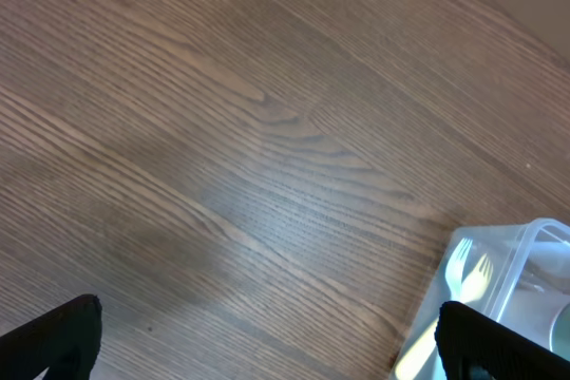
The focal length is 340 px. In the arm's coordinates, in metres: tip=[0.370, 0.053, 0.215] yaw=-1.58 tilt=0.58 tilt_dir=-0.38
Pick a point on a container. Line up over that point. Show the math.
Container: pixel (548, 263)
Where the gripper would land: (212, 246)
Gap right in the image ≈ 0.338 m
Gap up in the image ≈ -0.016 m
Image right, in the arm's axes = (cos(yaw), sin(yaw)) = (cos(-1.58), sin(-1.58)) = (-0.009, -1.000)
Image up, in the arm's axes = (-sin(yaw), cos(yaw)) = (1.000, -0.009)
Move = gap right · image right + gap up · image up = 0.338 · (-0.009, -1.000) + (-0.016) · (1.000, -0.009) = (-0.019, -0.338) m
New position = tip + move = (0.370, 0.053) + (-0.019, -0.338) = (0.351, -0.285) m
Length of the move = √((-0.019)² + (-0.338)²) = 0.339 m
Already lined up (within 0.02 m)? 0.339 ≥ 0.02, so no
